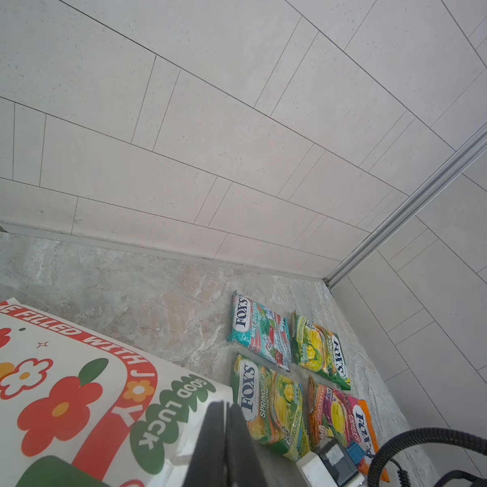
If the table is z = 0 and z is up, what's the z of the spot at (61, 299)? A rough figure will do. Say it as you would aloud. zero inches
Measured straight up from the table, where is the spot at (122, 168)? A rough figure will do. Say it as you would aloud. six inches
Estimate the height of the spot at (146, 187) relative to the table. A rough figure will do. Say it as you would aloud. five inches
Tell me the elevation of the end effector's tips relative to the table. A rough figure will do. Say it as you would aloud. thirteen inches
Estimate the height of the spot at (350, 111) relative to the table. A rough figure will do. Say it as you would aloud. sixteen inches
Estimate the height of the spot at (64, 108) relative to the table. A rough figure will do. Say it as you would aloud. eight inches
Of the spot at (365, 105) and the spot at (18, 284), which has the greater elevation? the spot at (365, 105)
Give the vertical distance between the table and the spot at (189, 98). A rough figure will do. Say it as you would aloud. eleven inches
